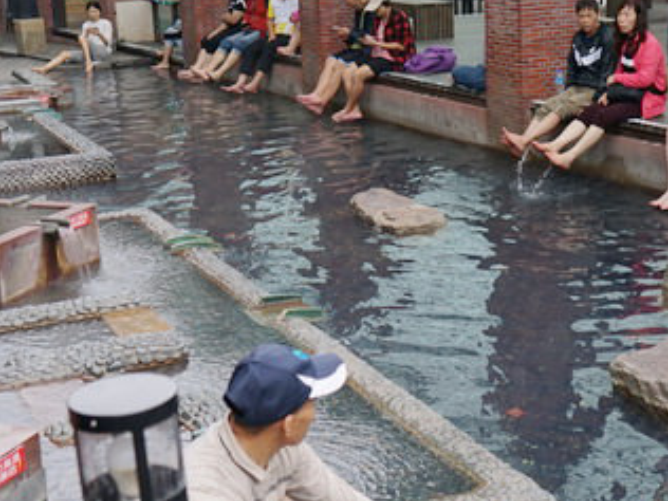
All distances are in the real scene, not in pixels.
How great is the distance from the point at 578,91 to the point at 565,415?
591 cm

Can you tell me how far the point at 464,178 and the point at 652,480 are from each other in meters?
6.62

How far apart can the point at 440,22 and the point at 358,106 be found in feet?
13.7

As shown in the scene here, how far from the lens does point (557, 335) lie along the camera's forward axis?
7.35 metres

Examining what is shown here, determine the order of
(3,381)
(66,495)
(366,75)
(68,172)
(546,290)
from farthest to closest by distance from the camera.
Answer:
1. (366,75)
2. (68,172)
3. (546,290)
4. (3,381)
5. (66,495)

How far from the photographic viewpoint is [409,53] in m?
15.2

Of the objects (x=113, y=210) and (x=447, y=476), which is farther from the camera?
(x=113, y=210)

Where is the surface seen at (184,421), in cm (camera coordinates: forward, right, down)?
(608, -68, 79)

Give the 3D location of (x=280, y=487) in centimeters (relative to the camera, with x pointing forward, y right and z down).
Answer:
(373, -15, 67)

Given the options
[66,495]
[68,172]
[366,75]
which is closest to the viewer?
[66,495]

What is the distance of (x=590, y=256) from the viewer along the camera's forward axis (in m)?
8.96

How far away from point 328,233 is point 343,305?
1.87 m

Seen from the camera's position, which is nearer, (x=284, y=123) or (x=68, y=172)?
(x=68, y=172)

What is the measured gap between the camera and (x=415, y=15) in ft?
62.5

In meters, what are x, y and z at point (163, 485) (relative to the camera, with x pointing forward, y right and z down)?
(2.94, -0.38, 0.52)

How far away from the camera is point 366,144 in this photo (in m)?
13.8

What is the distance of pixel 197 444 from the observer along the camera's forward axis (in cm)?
352

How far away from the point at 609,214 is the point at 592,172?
1462mm

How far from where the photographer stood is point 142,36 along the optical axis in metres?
24.7

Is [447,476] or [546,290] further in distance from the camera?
[546,290]

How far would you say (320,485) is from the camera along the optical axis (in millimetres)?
3751

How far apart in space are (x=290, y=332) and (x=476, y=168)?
17.7ft

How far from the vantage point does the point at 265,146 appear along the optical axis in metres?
13.8
